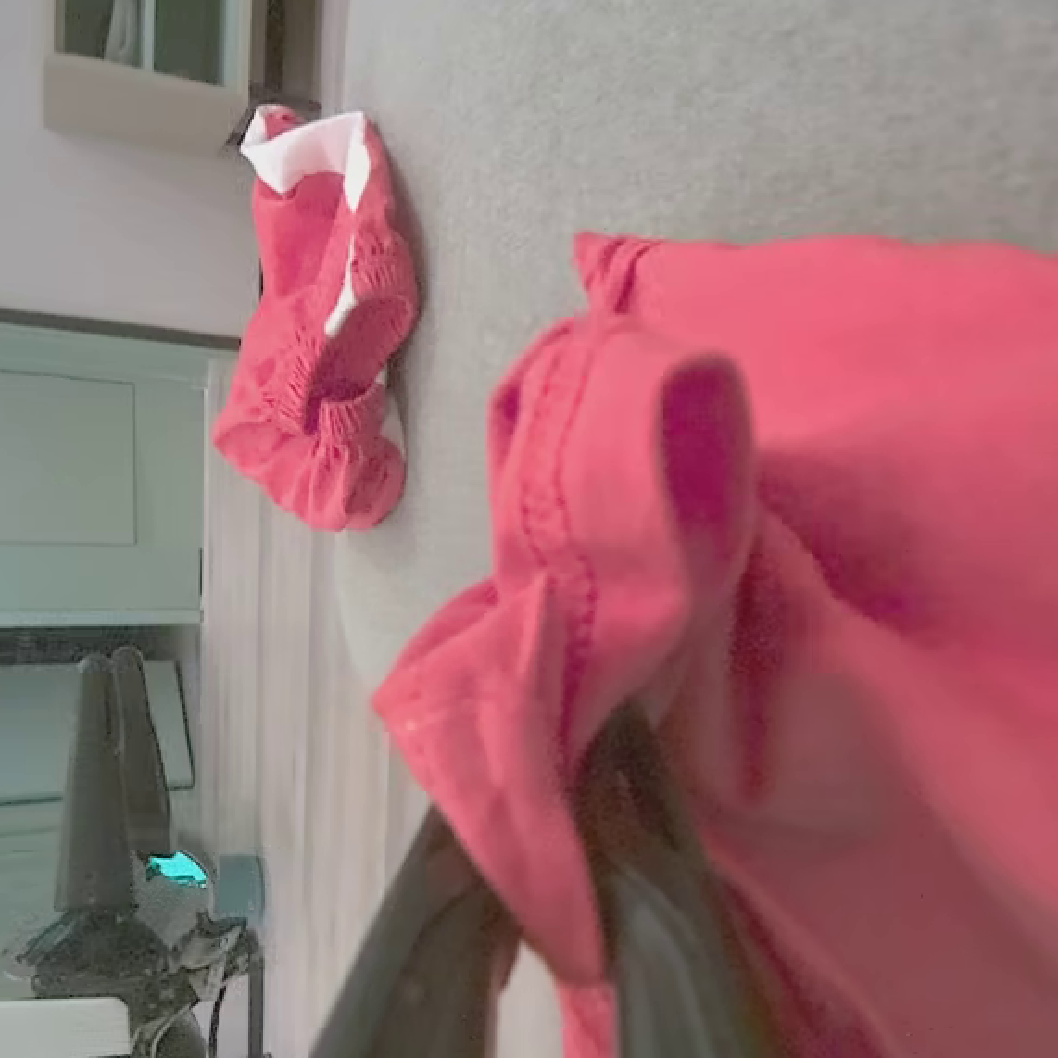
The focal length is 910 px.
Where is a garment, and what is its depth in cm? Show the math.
Location: (301, 423)
Endpoints: (302, 517), (338, 115)
Apparent size = √((338 - 302)² + (517 - 115)²) = 404 px
Physical size ≈ 18.8 cm
Depth = focal length · physical size / apparent size = 910 · 18.8 / 404 = 42.3 cm
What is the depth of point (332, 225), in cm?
43.5
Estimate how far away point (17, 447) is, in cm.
216.0
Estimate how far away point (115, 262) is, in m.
2.019
